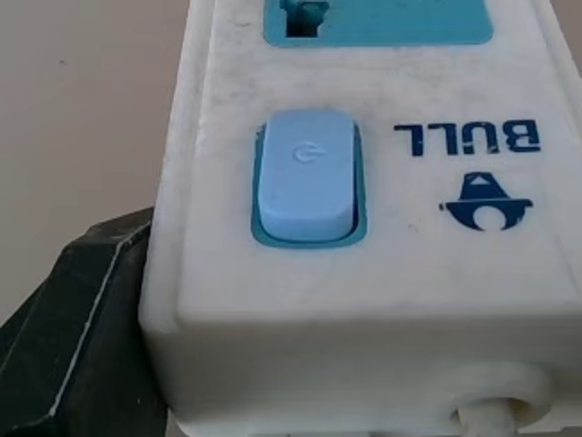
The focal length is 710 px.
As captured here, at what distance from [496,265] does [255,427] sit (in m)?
0.04

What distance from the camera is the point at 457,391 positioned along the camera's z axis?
80 mm

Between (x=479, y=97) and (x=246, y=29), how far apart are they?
1.35 inches

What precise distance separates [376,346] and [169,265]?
0.02 meters

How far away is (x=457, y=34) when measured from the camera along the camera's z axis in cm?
9.6

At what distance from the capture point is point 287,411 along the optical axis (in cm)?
8.4

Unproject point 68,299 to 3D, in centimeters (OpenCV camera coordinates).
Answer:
(-2.2, 0.8, 7.1)

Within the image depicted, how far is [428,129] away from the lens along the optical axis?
3.35 inches

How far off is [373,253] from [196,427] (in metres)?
0.03

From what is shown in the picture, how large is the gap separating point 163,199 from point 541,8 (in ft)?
0.20

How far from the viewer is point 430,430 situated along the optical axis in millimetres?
87

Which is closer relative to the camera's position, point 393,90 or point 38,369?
point 38,369

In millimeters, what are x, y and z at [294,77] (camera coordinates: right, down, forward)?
(1, -18, 92)

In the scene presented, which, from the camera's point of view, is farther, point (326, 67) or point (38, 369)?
point (326, 67)

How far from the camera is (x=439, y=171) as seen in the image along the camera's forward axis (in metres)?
0.08

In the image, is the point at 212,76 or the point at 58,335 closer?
the point at 58,335

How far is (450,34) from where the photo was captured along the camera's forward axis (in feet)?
0.32

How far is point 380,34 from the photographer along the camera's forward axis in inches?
3.80

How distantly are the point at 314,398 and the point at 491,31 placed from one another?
55mm

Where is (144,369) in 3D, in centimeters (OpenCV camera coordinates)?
(-1.5, 1.6, 7.7)

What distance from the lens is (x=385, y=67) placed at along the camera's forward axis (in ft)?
0.30
